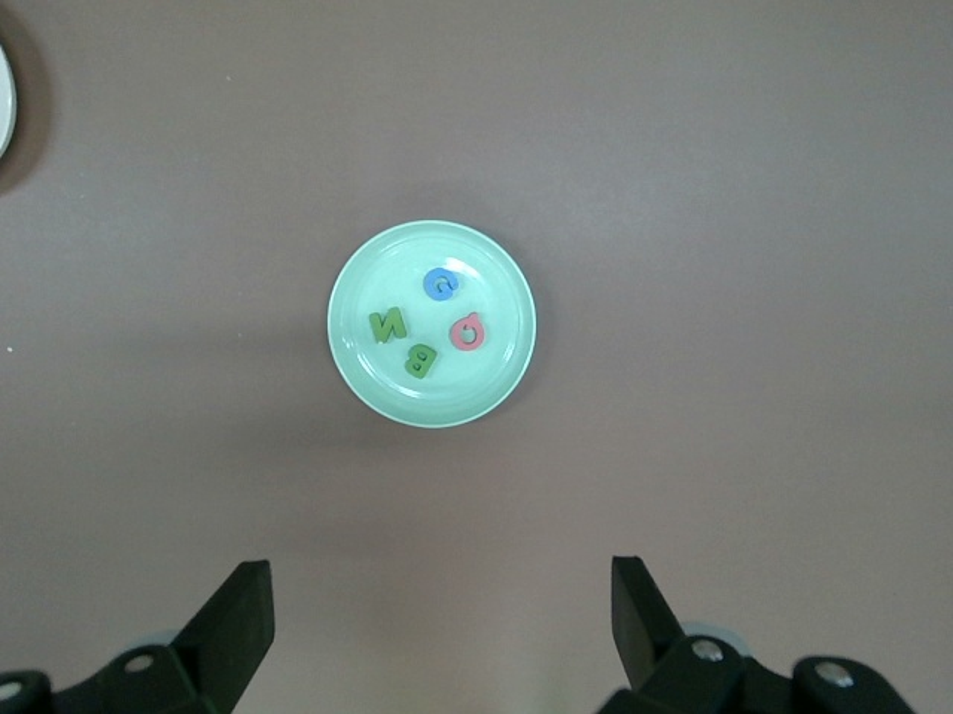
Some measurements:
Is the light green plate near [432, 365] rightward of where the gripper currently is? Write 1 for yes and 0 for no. 0
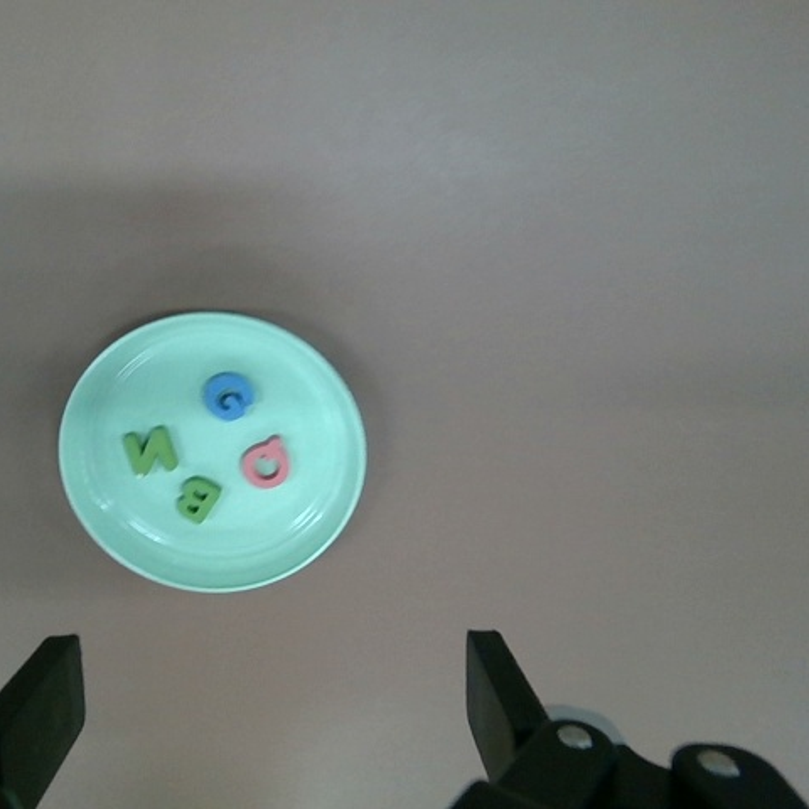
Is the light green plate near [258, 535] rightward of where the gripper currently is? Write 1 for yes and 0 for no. 0
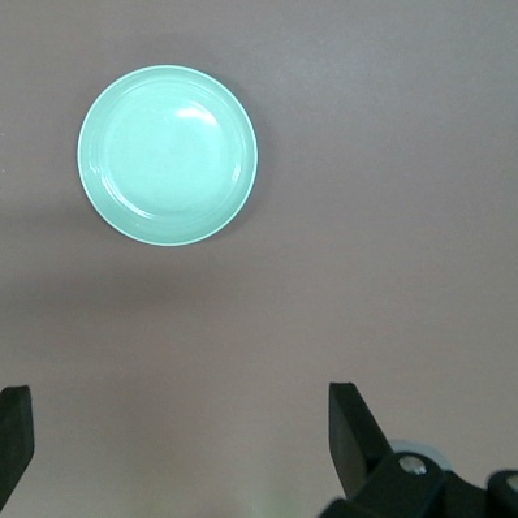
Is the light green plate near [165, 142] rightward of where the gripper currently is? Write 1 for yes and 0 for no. 0
